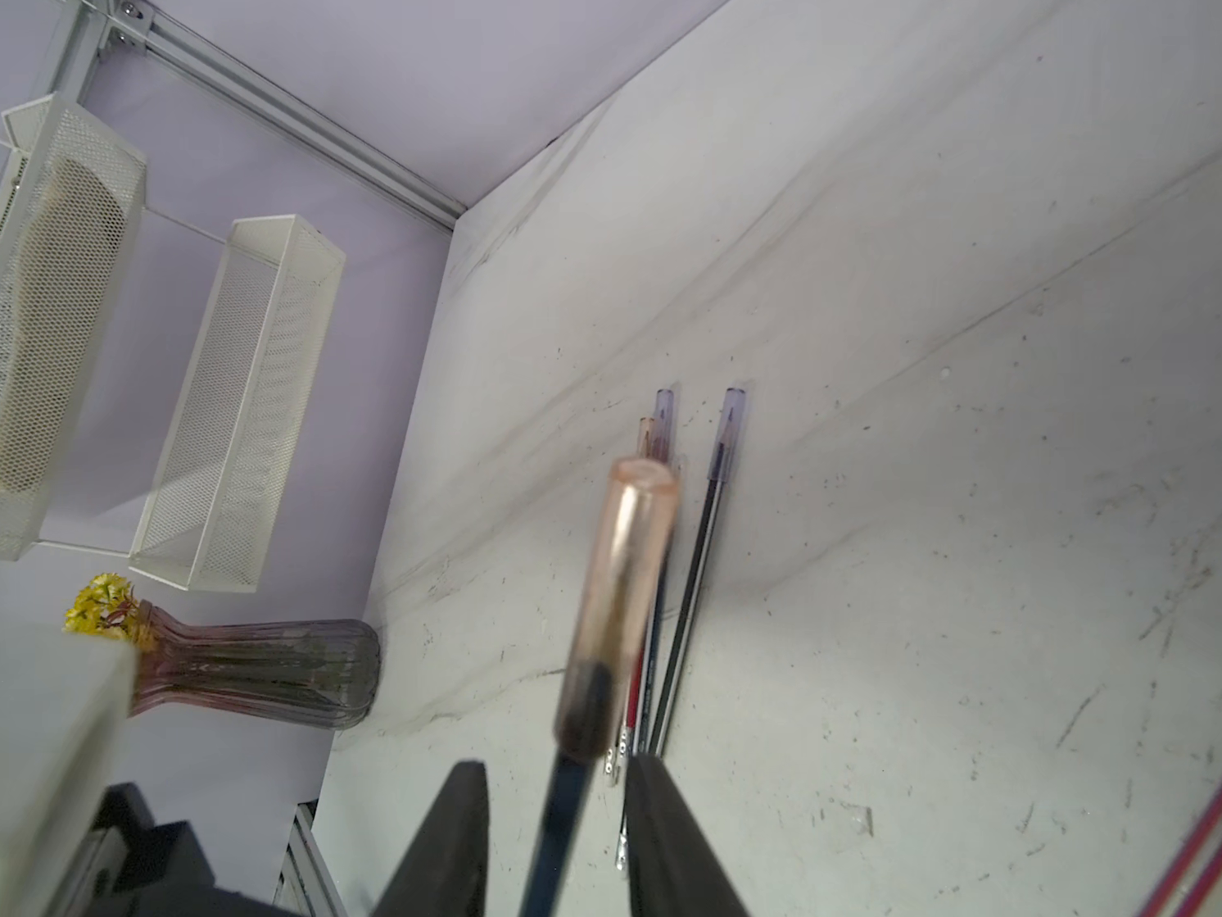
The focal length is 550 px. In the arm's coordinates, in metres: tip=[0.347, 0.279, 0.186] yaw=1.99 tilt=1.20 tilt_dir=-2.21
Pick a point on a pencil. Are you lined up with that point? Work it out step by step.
Pencil: at (1174, 905)
Going straight down, the gripper lands at: (945, 788)
Error right in the image ≈ 0.046 m
Error up in the image ≈ -0.025 m
Image right, in the arm's axes = (cos(yaw), sin(yaw)) = (cos(1.99), sin(1.99)) = (-0.407, 0.913)
Image up, in the arm's axes = (-sin(yaw), cos(yaw)) = (-0.913, -0.407)
Move = error right × image right + error up × image up = 0.046 × (-0.407, 0.913) + (-0.025) × (-0.913, -0.407) = (0.004, 0.052) m
New position = tip + move = (0.347, 0.279) + (0.004, 0.052) = (0.351, 0.331) m
Distance to move = √(0.004² + 0.052²) = 0.052 m
Lined up (within 0.02 m)? 0.052 ≥ 0.02, so no
